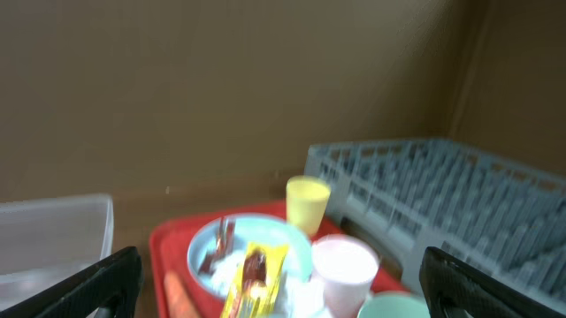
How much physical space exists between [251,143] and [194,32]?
0.873 feet

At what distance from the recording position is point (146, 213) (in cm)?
52.9

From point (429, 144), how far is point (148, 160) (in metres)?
0.743

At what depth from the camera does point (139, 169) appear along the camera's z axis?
1.945ft

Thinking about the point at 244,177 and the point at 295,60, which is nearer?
the point at 295,60

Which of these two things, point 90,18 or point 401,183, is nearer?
point 90,18

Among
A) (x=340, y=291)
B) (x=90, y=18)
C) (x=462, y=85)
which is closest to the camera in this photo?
(x=340, y=291)

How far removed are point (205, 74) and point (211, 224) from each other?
306 mm

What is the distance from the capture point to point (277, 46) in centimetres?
62.8

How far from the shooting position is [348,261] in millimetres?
335

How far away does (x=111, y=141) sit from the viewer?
0.553 m

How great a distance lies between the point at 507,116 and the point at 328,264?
2.595 ft

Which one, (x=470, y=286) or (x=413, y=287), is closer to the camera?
(x=470, y=286)

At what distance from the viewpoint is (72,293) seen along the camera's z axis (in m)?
0.065

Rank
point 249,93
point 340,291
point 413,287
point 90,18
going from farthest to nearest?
point 249,93 > point 90,18 > point 413,287 > point 340,291

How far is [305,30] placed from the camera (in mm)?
641

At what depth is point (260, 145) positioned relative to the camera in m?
0.698

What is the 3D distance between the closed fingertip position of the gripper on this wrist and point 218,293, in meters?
0.298

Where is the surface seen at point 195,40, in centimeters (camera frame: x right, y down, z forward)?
(-16.9, -23.3, 55.4)

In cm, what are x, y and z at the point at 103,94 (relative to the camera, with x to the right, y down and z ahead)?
(-32.9, -11.9, 51.9)

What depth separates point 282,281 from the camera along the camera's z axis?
1.097 feet

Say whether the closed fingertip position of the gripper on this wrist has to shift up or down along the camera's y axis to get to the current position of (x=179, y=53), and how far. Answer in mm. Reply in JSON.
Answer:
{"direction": "up", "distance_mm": 239}

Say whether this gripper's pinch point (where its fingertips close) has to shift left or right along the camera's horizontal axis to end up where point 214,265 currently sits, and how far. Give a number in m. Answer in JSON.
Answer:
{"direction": "left", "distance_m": 0.089}

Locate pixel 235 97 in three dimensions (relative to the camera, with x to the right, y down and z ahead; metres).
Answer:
(-0.104, -0.137, 0.629)

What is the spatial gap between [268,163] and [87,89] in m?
0.405

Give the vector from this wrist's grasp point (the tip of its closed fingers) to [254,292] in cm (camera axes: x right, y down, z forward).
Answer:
(-3.1, 11.4, 22.3)

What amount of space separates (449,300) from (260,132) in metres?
0.623
